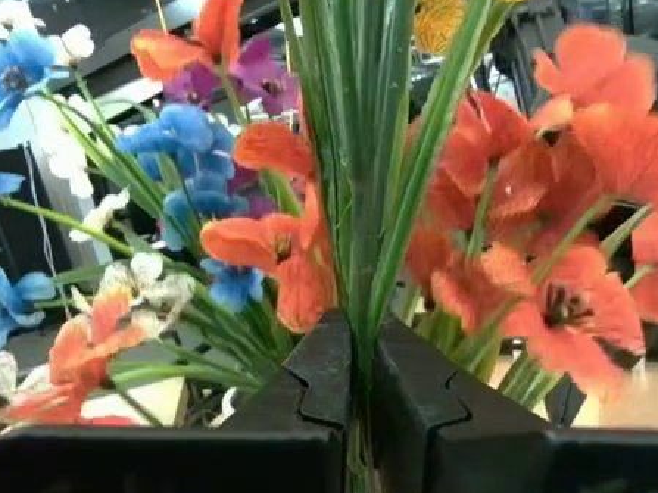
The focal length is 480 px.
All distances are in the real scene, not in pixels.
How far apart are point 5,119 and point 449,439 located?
180 millimetres

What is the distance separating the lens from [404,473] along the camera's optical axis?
7.1cm

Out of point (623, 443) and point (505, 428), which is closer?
point (623, 443)

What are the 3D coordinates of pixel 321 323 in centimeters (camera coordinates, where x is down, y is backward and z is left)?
(1.6, -10.0, 0.2)

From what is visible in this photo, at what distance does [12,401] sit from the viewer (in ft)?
0.489

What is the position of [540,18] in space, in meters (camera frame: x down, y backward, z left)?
(-0.228, -0.490, -0.210)

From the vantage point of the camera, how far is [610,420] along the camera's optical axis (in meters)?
0.416

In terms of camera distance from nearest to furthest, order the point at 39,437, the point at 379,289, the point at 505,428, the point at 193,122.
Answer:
the point at 39,437 < the point at 505,428 < the point at 379,289 < the point at 193,122

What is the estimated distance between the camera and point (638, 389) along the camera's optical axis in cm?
44.8

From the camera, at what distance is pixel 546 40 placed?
1.599 feet

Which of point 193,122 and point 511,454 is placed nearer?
point 511,454

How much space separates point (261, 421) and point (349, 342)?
0.103ft

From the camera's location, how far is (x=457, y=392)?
69 millimetres

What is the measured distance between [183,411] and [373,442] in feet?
0.776

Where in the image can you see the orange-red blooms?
(529, 262)

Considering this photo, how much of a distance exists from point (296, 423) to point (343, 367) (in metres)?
0.019

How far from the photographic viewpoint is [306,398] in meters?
0.066

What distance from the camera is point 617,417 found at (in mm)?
418
